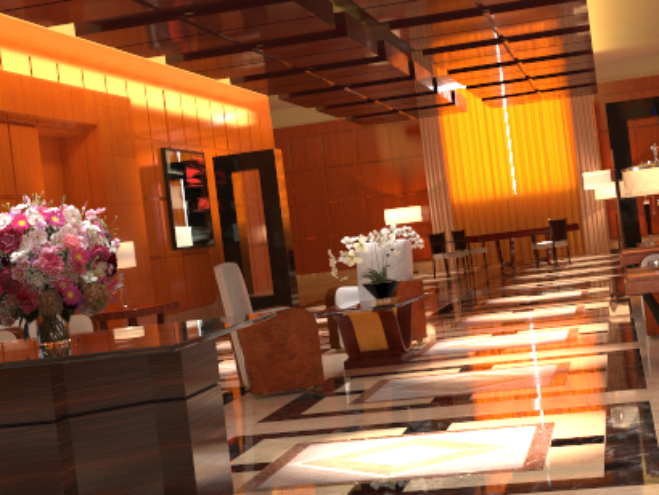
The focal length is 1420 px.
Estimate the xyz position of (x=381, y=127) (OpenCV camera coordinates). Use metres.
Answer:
(1.20, -2.77, 33.02)

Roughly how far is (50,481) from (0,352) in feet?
2.53

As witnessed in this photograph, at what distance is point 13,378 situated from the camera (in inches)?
212

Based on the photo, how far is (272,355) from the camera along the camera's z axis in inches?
388

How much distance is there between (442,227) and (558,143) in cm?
318

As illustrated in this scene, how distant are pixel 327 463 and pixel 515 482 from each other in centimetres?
126

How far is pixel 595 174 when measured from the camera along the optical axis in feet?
52.5

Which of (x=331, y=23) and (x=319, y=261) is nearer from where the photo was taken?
(x=331, y=23)

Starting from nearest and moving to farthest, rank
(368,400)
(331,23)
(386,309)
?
(368,400) < (386,309) < (331,23)

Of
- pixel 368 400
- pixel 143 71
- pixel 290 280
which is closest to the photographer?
pixel 368 400

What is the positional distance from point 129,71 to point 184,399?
45.3 feet

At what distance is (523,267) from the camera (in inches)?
1118

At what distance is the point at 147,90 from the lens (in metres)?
19.6

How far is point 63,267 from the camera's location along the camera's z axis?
582 cm

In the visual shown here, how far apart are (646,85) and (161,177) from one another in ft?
50.8

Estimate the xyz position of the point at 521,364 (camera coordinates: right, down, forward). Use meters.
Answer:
(1.36, 0.83, 10.23)

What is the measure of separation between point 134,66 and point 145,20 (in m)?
5.77

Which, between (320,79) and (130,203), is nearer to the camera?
(130,203)

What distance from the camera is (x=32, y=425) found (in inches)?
212

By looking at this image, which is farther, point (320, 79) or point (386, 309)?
point (320, 79)

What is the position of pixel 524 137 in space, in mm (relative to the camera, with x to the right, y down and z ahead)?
(4386, -2481, 32360)

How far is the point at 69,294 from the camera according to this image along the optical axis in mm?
5844

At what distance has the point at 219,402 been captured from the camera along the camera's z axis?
6125 mm
